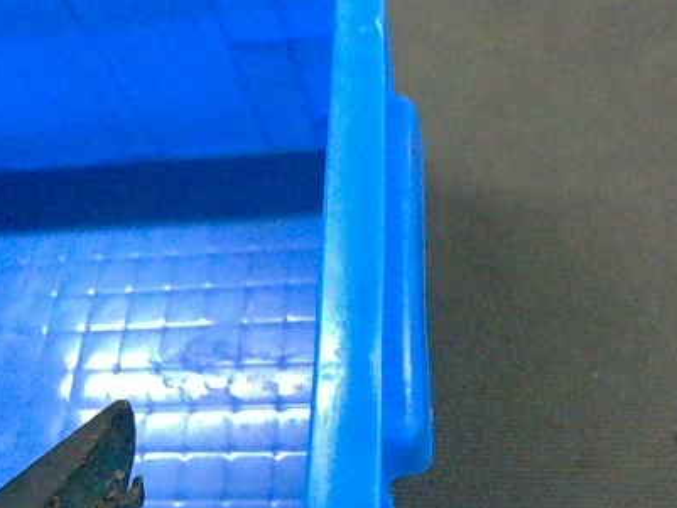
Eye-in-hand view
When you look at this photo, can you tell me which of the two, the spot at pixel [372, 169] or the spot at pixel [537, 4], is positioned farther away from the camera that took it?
the spot at pixel [537, 4]

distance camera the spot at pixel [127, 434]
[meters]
0.096 metres

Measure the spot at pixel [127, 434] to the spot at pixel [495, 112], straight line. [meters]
0.333 metres

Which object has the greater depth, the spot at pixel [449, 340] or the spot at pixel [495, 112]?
the spot at pixel [495, 112]

